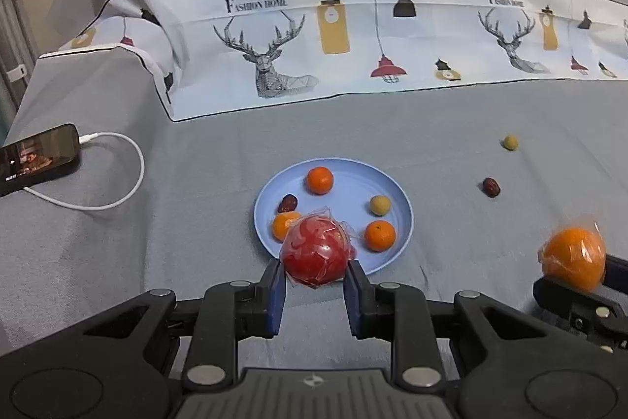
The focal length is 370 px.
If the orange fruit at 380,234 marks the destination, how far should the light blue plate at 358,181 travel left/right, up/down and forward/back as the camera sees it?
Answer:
0.7 inches to the right / 2.5 inches down / 3.5 inches back
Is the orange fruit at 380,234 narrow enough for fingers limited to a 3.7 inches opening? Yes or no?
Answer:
Yes
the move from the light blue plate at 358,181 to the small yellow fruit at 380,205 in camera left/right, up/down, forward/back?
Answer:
1.0 inches to the right / 1.2 inches down / 1.7 inches back
